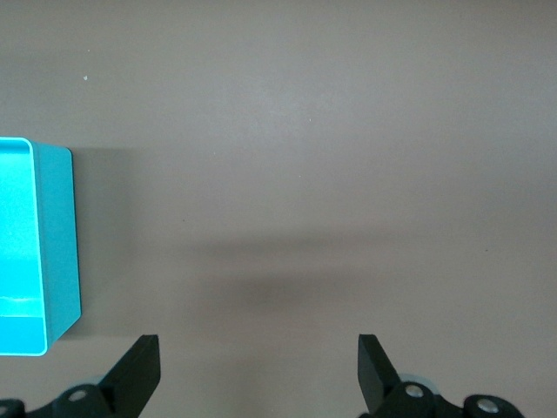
Q1. please estimate depth for the teal bin
If it isn't there, say "none".
A1. 47.4 cm.

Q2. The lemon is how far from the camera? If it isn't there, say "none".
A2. none

Q3. Give me the range from the camera to the spot at [396, 198].
A3. 56.6 cm.

Q4. Would you say the spot at [130, 31] lies more than 40 cm from where the camera is? Yes or no?
A4. Yes.

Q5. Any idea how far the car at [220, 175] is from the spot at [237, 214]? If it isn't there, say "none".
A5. none

